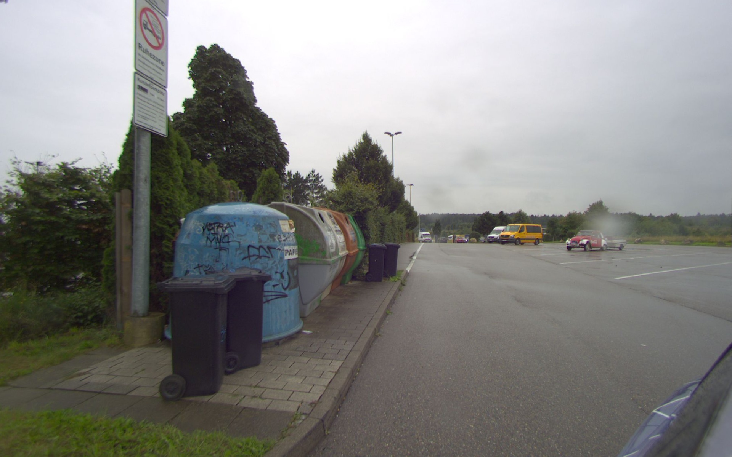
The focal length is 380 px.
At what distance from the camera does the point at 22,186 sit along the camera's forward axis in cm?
624

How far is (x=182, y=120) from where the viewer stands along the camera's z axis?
509 cm

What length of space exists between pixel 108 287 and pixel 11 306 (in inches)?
45.1

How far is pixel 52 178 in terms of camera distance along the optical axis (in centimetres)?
645

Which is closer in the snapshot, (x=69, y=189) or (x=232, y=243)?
(x=232, y=243)

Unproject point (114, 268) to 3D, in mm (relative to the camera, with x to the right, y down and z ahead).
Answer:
(-3219, 561, 4945)

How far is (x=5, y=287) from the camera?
596cm

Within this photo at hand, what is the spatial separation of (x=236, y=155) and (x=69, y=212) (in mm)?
5524

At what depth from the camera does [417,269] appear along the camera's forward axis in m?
12.9

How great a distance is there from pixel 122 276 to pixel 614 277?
40.9 feet

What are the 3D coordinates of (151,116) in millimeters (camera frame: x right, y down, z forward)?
(-2569, -1265, 4631)

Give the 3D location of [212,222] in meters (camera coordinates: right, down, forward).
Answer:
(-1.62, -0.02, 4.14)

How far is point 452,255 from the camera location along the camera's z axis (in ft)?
62.6

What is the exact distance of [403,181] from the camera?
29029mm

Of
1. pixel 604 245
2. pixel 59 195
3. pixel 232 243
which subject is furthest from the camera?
pixel 604 245

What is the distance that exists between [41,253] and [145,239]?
2.38 meters

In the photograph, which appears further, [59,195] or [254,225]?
[59,195]

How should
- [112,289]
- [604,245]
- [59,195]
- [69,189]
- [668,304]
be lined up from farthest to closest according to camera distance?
[604,245]
[668,304]
[69,189]
[59,195]
[112,289]

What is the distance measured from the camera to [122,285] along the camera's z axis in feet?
16.1

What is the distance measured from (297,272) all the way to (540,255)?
58.9 feet

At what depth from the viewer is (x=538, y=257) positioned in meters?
18.8

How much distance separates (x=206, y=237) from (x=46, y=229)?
3936 mm

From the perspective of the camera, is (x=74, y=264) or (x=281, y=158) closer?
(x=74, y=264)
